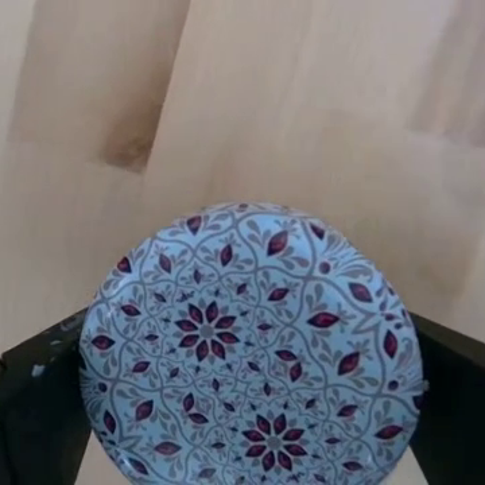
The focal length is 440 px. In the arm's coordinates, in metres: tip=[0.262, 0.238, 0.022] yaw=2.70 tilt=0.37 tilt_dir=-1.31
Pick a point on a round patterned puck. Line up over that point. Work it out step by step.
Round patterned puck: at (253, 342)
Going straight down, the gripper lands at: (236, 319)
Gap right in the picture ≈ 0.007 m
Gap up in the picture ≈ 0.003 m
Picture right, in the arm's axes = (cos(yaw), sin(yaw)) = (cos(2.70), sin(2.70)) = (-0.904, 0.427)
Picture up, in the arm's axes = (-sin(yaw), cos(yaw)) = (-0.427, -0.904)
Move = gap right * picture right + gap up * picture up = 0.007 * (-0.904, 0.427) + 0.003 * (-0.427, -0.904) = (-0.008, 0.000) m
Target = tip + move = (0.262, 0.238) + (-0.008, 0.000) = (0.254, 0.238) m
Distance to move = sqrt((-0.008)^2 + 0.000^2) = 0.008 m
Lined up before moving (within 0.02 m)? 0.008 < 0.02, so yes
